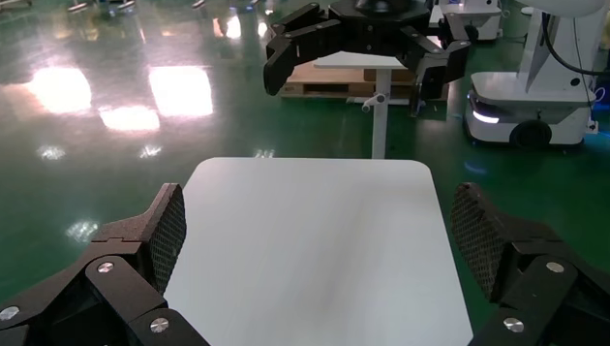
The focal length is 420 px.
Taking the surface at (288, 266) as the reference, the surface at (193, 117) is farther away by 1.9 m.
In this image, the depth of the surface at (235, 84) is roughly 3.0 m.
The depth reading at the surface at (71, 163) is 2.1 m.
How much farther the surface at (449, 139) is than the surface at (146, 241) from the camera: 2.0 m.
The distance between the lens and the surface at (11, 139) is 2.3 m.
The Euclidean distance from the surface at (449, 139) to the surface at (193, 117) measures 1.5 m.
